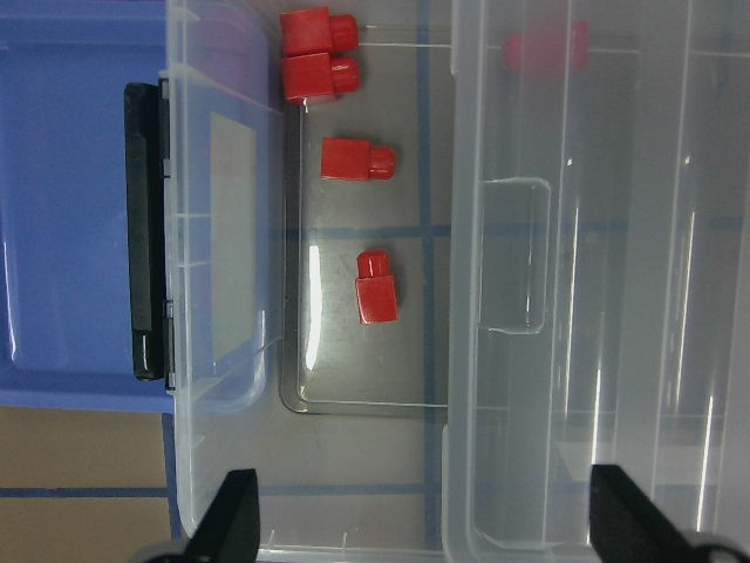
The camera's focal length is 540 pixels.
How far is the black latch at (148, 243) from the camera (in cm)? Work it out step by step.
True size ~ 17.4 cm
Endpoints: (145, 85), (151, 379)
Size in pixels = sqrt((151 - 145)**2 + (379 - 85)**2) = 294 px
Depth = focal length * true size / size in pixels = 540 * 17.4 / 294 = 32.0 cm
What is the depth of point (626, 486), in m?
0.131
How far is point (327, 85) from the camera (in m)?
0.414
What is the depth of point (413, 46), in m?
0.441
